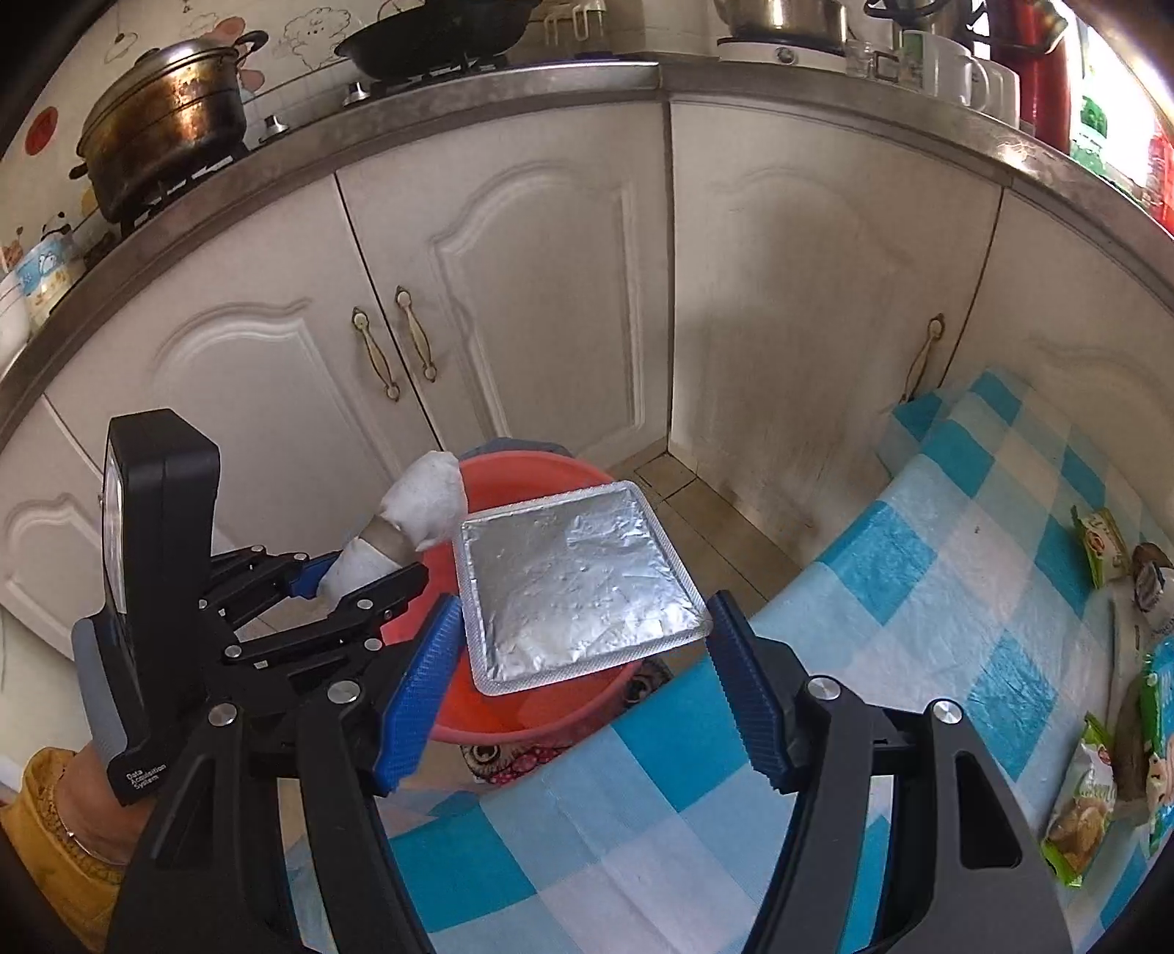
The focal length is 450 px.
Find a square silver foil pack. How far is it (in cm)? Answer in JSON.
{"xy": [572, 584], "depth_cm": 12.2}
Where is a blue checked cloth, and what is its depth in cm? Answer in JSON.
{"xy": [646, 842], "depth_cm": 11.7}
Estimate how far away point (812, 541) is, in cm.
67.5
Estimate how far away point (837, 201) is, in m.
0.342
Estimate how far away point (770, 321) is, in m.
0.522
